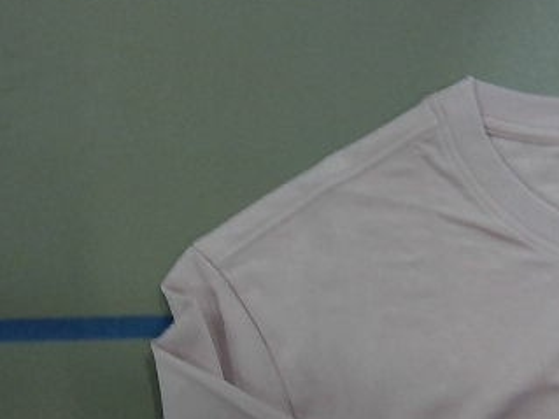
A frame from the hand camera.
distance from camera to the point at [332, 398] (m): 0.343
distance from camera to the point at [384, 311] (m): 0.356
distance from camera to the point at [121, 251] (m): 0.366
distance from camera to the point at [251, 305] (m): 0.357
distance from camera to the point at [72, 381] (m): 0.347
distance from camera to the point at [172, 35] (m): 0.400
